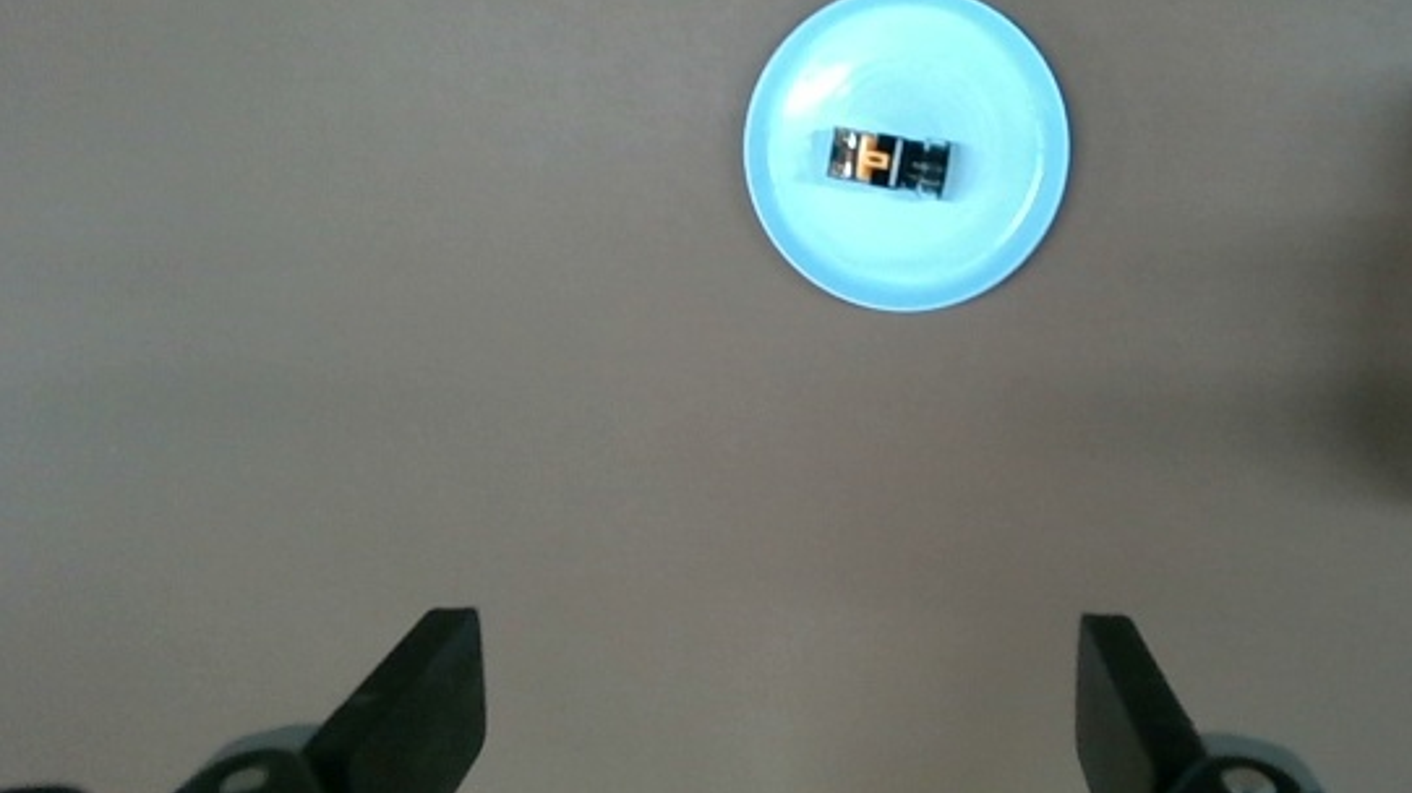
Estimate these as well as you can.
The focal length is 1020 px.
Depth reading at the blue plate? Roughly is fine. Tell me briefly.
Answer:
The blue plate sits about 23 inches away.
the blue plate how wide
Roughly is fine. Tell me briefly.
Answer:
That'd be about 7 inches.
